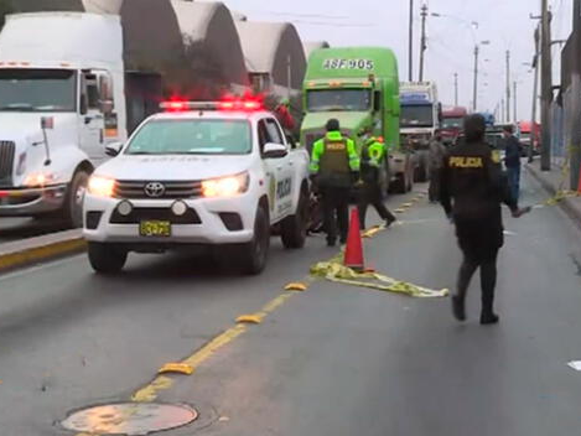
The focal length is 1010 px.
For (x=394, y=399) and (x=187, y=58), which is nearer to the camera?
(x=394, y=399)

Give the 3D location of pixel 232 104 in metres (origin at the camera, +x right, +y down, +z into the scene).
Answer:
(-0.77, -1.49, 13.37)

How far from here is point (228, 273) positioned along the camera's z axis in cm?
1194

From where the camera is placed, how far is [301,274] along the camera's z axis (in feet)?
38.9

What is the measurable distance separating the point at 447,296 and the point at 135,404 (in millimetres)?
4714

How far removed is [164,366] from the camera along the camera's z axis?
7287 millimetres

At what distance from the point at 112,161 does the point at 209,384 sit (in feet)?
17.9

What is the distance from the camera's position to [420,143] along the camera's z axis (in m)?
34.0

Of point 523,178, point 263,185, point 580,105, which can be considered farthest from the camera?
point 523,178

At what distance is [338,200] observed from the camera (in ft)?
46.7

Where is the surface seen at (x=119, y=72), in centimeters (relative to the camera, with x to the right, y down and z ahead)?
(-338, -288, 2015)

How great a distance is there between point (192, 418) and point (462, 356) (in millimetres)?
2470

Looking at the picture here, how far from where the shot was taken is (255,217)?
1138cm

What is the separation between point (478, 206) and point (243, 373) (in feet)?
8.91

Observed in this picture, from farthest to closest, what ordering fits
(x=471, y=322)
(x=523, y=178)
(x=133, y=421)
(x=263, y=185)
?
(x=523, y=178) > (x=263, y=185) > (x=471, y=322) > (x=133, y=421)

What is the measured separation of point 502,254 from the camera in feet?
46.0

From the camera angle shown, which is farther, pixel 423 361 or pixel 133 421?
pixel 423 361

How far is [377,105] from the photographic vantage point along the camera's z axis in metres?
24.9

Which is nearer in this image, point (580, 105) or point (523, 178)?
point (580, 105)

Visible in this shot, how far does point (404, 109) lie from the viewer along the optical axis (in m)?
35.2

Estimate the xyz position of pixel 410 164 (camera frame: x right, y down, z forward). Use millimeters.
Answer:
(3526, -1581, 29645)

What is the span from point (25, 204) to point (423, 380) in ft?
33.7

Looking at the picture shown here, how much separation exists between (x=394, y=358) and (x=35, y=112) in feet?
35.3
